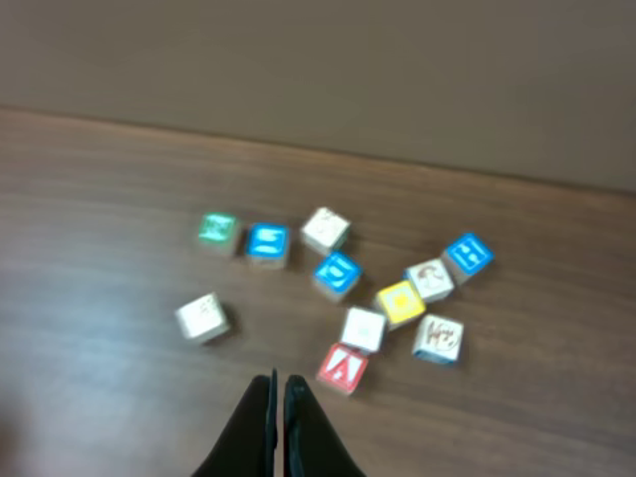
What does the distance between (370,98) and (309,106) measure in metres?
0.060

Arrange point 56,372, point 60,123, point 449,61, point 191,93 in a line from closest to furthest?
1. point 449,61
2. point 56,372
3. point 191,93
4. point 60,123

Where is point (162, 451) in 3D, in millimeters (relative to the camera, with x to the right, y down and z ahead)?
(-130, 177, 346)

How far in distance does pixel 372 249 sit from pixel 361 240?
15mm

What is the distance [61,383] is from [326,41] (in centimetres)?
37.4

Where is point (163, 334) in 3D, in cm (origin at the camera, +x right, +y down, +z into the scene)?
(-14.3, 8.9, 38.6)

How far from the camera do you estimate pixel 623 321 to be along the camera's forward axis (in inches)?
15.70

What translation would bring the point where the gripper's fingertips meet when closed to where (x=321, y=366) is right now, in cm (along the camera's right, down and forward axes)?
(1.1, 7.7, 28.3)

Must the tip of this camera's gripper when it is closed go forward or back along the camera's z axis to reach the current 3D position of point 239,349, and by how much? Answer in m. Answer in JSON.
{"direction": "forward", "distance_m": 0.288}

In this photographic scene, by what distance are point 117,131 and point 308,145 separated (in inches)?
8.82

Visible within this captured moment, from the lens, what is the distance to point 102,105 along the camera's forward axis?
46.8 cm

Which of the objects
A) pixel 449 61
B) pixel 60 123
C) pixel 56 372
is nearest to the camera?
pixel 449 61

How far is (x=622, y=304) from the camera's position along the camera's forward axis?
406 mm

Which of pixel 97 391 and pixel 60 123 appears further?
pixel 60 123

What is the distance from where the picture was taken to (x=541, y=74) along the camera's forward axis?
0.340m

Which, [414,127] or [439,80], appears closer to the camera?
[439,80]

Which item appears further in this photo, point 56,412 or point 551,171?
point 551,171

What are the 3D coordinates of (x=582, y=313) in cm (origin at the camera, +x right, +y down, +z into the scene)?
(23.3, 6.7, 40.1)

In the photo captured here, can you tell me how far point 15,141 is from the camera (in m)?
0.478

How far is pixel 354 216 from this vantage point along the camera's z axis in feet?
1.438

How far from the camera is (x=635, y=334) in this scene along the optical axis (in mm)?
395

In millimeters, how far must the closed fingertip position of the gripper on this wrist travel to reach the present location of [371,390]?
296

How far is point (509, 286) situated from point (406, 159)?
0.162m

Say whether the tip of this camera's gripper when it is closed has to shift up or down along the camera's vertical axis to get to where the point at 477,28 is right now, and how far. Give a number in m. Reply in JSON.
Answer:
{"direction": "up", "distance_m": 0.183}

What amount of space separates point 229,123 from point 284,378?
27.1 centimetres

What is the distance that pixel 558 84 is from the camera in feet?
1.133

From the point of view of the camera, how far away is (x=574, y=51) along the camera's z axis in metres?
0.317
